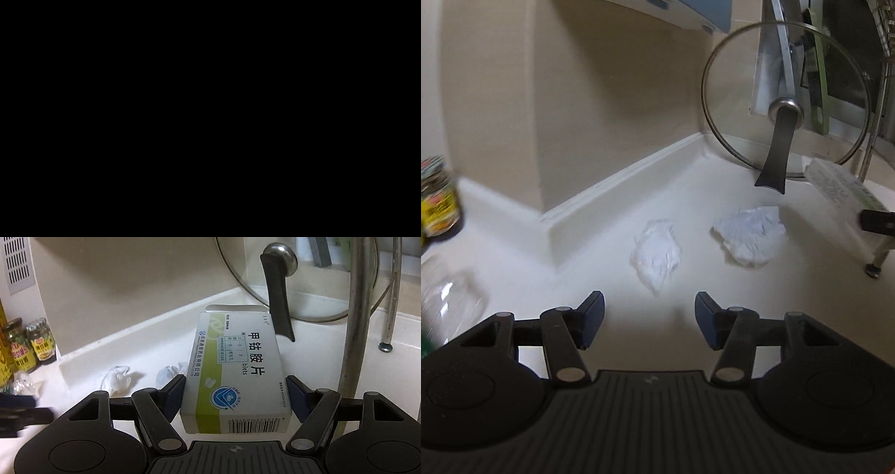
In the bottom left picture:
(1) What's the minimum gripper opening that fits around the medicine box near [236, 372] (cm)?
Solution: 6 centimeters
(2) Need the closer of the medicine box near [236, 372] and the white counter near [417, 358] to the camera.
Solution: the medicine box
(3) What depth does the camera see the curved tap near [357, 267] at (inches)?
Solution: 5 inches
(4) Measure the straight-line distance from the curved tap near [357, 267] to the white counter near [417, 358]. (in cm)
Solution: 31 centimeters
